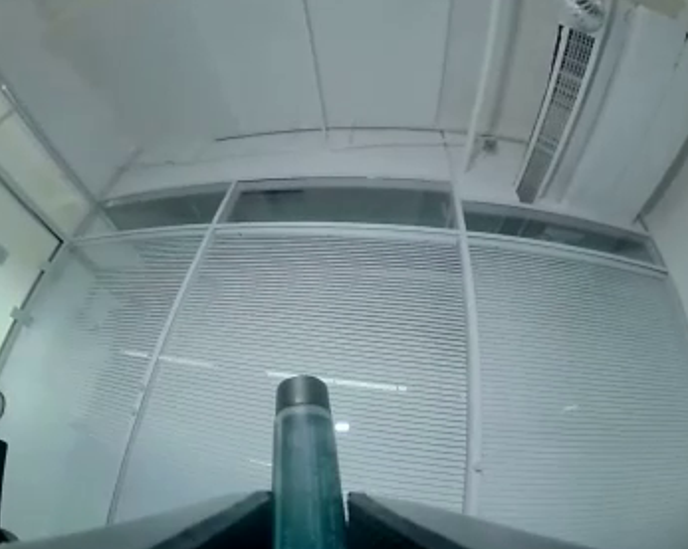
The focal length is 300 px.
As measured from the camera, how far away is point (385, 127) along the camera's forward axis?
2.17 metres

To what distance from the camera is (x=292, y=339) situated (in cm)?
116.3

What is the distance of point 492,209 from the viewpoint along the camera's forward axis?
5.314 ft

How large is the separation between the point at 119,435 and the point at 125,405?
0.13m

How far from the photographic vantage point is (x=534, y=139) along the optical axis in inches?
57.67

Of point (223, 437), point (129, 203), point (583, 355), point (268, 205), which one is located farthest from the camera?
point (129, 203)

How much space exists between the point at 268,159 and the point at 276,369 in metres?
1.49

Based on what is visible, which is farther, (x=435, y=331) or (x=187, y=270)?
(x=187, y=270)

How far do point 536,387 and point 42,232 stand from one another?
3.00 meters

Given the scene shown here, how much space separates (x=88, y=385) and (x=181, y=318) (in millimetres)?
583

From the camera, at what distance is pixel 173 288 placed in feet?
4.51

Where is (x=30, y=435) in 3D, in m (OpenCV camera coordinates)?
(-1.571, 0.716, 0.872)

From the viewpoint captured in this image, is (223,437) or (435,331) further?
(435,331)

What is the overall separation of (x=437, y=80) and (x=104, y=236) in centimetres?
243.6

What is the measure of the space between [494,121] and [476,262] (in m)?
1.31

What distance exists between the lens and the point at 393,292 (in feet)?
4.24

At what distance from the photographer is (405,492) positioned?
2.613ft

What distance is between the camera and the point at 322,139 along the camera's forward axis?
2106 millimetres

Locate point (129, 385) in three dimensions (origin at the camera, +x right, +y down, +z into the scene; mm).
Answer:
(-936, 449, 1044)

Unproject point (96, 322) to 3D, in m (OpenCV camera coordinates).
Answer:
(-1.323, 0.194, 1.280)

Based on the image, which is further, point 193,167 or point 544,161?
point 193,167

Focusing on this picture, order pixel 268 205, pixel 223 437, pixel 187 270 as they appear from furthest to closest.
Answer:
pixel 268 205 → pixel 187 270 → pixel 223 437

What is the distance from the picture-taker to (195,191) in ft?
6.29
